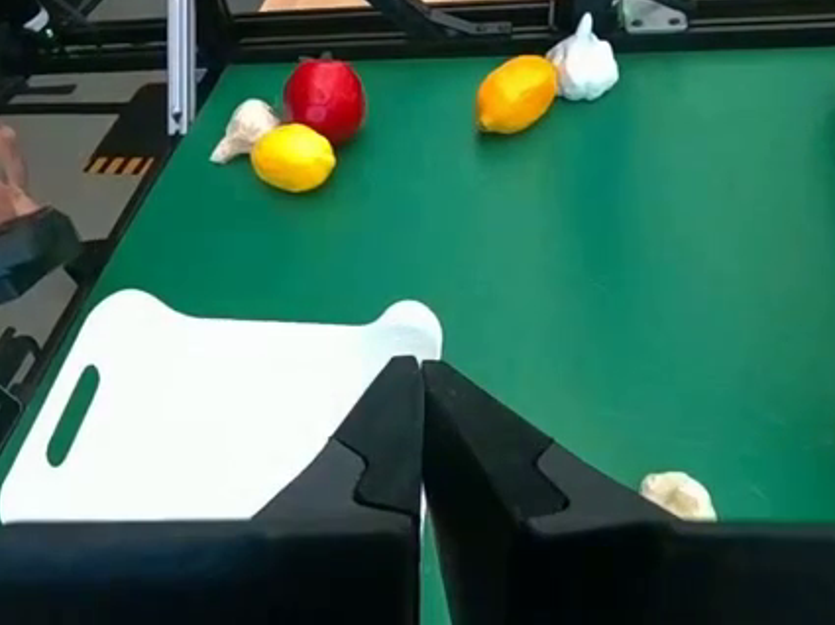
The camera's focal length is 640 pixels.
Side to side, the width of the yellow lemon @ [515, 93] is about 6.1 cm.
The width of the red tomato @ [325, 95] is 6.7 cm.
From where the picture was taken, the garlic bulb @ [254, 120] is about 52.7 cm away.
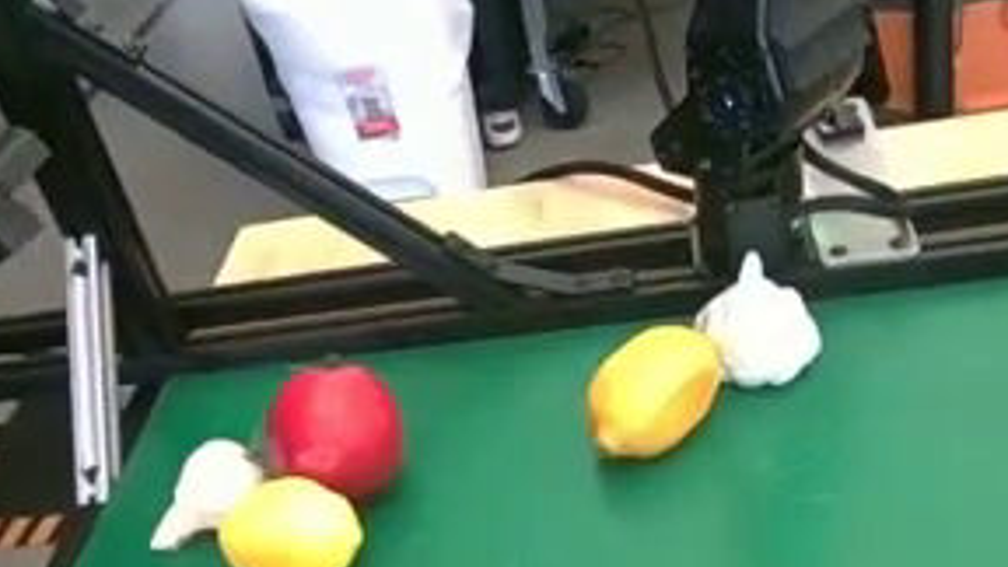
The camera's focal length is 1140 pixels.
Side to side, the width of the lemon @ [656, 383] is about 6.0 cm.
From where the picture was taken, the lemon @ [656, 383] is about 52.5 cm away.
